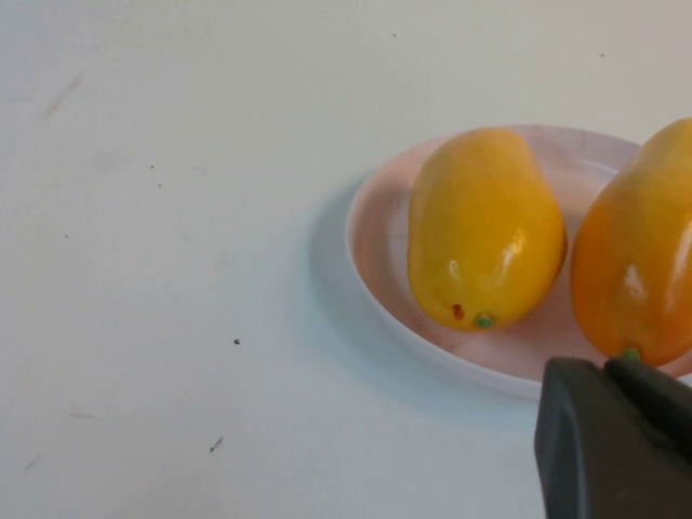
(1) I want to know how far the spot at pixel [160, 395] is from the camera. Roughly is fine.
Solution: 27 centimeters
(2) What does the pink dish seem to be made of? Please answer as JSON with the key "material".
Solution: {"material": "plastic"}
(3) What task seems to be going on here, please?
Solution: Picking or placing yellow-orange fruit
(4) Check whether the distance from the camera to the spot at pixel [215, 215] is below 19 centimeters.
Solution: no
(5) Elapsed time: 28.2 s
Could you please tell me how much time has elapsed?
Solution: The elapsed time is 28.2 seconds.
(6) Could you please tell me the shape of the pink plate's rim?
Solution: Round
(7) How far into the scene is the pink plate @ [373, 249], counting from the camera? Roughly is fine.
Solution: 32 centimeters
